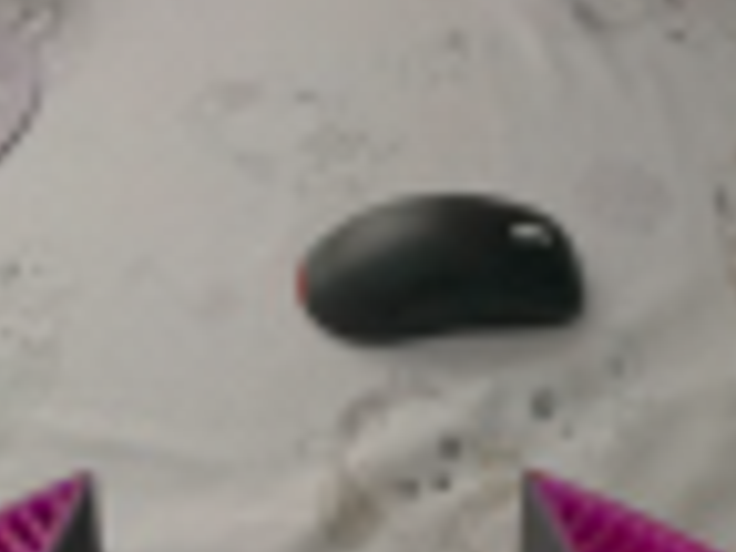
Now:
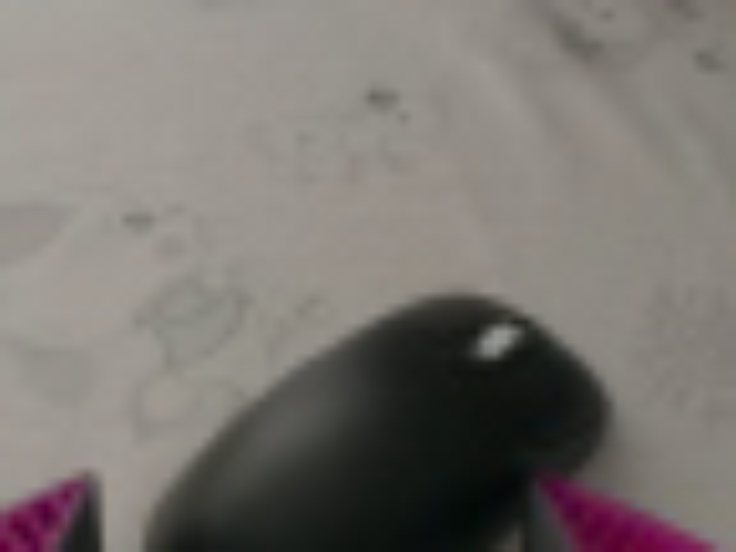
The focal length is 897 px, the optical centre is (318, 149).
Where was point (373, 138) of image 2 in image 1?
[446, 64]
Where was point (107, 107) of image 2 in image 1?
[287, 35]
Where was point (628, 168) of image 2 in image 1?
[599, 93]
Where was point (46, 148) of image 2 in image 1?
[249, 55]
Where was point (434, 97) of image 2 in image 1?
[487, 43]
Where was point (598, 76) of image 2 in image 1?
[596, 39]
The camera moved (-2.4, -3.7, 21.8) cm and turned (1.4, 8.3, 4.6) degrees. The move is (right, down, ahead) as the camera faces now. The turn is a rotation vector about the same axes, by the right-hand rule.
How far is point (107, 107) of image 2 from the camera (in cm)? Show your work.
Match in image 1: (287, 35)
Lens distortion: small
Corrected for the turn = (287, 35) rotated by (-1.4, -8.3, -4.6) degrees = (147, 64)
Parallax in y = 64 - 107 = -43 px
Pixels from centre = 64 - 149 = -85 px
Depth = (focal length × move down - pixels from centre × move ahead) / parallax = (897 × (-3.7) - (-85) × 21.8) / (-43) = (-3318.9 - (-1853)) / (-43) = -1465.9 / (-43) = 34.1 cm
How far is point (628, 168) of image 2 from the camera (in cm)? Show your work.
Match in image 1: (599, 93)
Lens distortion: too large to triangulate
Estimated depth ≈ 31.4 cm
